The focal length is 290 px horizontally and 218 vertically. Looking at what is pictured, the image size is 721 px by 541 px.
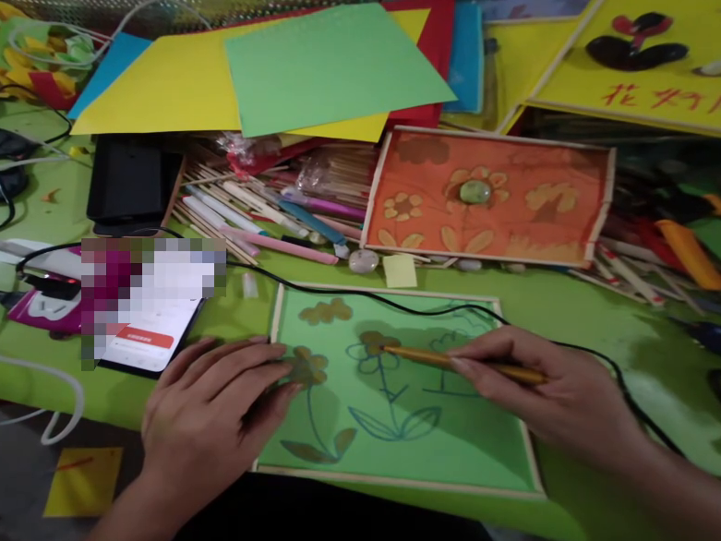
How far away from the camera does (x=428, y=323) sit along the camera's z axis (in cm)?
28.6

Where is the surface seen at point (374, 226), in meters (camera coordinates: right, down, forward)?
(0.012, -0.057, 0.294)

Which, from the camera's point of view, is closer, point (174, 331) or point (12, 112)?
point (174, 331)

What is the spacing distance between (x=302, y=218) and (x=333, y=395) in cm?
21.0

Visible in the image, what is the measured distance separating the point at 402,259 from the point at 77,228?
1.105 feet

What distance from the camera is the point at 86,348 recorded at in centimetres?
18.8

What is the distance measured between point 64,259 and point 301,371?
0.214 metres

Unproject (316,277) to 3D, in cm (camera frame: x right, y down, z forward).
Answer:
(-4.3, 1.0, 27.9)

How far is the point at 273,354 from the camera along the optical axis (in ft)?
0.739

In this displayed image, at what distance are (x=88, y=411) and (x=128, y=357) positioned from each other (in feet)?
0.196

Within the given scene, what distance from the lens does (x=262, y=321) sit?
252mm

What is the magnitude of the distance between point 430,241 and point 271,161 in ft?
0.641

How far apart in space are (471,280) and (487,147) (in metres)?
0.162

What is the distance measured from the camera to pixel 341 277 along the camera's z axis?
28.5 centimetres

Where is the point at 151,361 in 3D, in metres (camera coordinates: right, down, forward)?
(-0.167, 0.098, 0.209)

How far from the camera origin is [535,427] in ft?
0.721

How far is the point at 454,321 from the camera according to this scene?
295mm

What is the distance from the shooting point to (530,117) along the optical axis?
33.1cm

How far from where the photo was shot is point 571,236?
0.327 m
